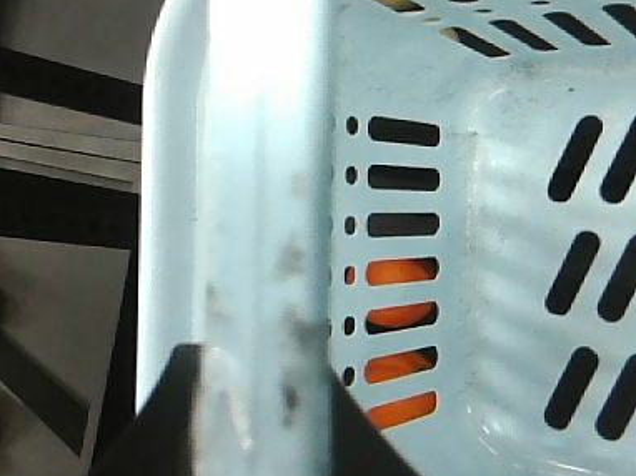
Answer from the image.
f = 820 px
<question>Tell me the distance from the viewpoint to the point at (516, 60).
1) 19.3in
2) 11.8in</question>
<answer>2</answer>
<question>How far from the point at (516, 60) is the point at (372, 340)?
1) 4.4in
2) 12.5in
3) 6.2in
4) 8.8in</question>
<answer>1</answer>
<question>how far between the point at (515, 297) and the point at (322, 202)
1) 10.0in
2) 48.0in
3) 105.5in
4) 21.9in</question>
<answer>1</answer>
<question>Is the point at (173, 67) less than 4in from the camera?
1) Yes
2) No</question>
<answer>2</answer>
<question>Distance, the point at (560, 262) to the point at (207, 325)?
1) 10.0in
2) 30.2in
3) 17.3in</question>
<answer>1</answer>
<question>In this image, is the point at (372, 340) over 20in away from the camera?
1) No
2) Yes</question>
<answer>1</answer>
